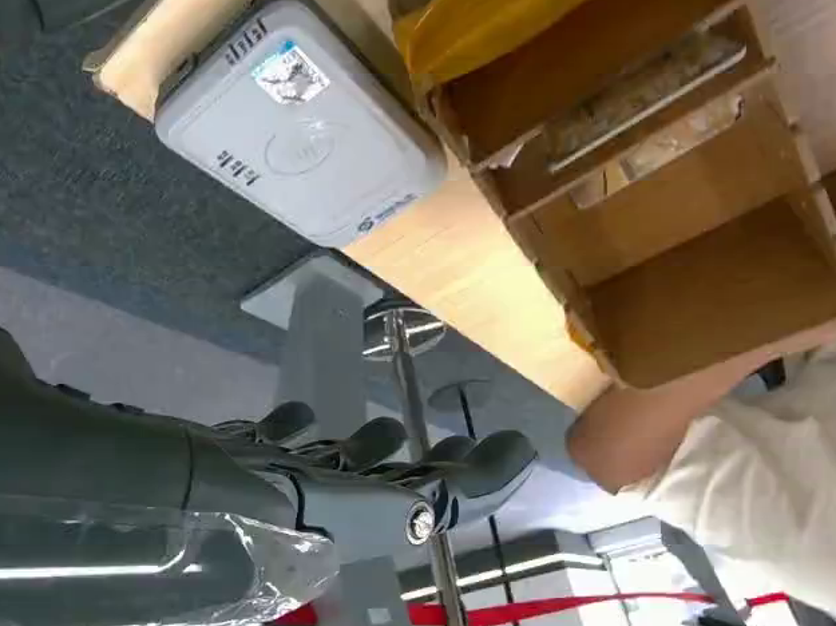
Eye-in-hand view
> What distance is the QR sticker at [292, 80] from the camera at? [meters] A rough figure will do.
0.23 m
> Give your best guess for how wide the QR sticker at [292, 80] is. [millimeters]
24 mm
